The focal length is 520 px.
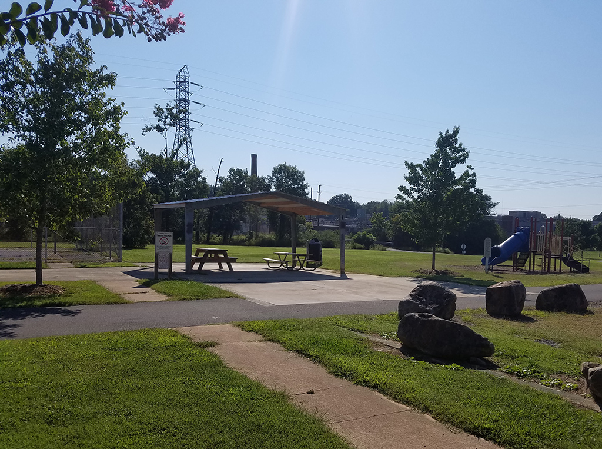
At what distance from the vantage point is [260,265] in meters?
23.8

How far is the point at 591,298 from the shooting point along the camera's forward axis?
16.0 meters

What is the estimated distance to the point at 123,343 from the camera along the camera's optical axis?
269 inches

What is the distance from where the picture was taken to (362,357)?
6680 millimetres

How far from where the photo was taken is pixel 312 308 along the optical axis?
11234 millimetres

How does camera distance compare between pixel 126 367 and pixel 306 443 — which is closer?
pixel 306 443

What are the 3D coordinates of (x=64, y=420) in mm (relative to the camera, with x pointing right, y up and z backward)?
(-1889, -1566, -4184)

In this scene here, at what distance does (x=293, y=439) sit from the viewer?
3.99m

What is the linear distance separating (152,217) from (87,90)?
105 feet

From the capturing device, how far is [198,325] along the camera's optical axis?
8.71 meters

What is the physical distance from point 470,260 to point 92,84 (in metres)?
32.0

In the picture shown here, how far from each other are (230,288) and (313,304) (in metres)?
3.18

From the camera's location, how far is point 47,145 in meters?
11.3

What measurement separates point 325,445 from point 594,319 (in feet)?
31.3

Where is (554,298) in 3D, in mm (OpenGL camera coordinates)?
(6073, -1778, -12547)

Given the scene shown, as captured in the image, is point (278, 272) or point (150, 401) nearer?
point (150, 401)

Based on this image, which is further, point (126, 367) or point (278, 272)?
point (278, 272)

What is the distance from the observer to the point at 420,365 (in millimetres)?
6430

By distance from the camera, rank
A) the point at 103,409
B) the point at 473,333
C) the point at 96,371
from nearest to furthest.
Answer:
1. the point at 103,409
2. the point at 96,371
3. the point at 473,333

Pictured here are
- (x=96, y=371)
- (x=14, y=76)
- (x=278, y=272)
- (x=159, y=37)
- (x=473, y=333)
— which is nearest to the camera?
(x=159, y=37)

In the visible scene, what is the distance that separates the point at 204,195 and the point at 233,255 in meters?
28.5

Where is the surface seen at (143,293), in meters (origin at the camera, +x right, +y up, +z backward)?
(-3.71, -1.63, -12.32)

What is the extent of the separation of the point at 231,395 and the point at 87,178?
8.83m
